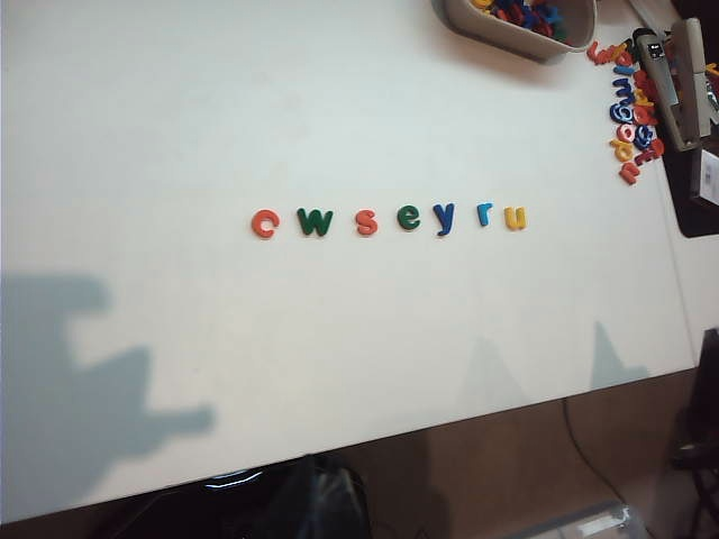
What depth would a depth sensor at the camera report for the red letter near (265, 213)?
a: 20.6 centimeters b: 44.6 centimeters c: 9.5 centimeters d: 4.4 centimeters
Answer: b
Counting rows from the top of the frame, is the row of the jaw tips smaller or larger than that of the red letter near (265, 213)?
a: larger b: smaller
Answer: a
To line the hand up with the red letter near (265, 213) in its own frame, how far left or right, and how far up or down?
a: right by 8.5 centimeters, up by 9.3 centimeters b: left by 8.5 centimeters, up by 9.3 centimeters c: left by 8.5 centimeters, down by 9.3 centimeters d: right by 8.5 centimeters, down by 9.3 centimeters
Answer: c
